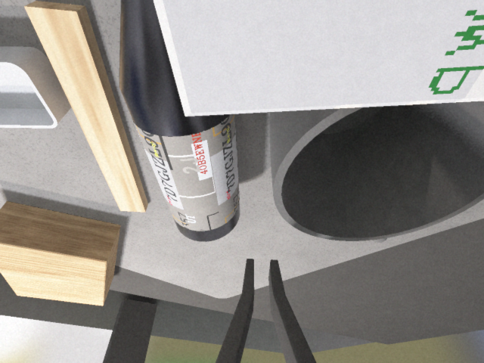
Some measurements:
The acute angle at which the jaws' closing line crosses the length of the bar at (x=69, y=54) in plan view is 85 deg.
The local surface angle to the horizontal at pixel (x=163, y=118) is 4 deg.
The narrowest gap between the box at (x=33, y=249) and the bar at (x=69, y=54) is 0.041 m.
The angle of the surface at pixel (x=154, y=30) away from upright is 68 deg.
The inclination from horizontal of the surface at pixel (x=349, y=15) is 0 deg.
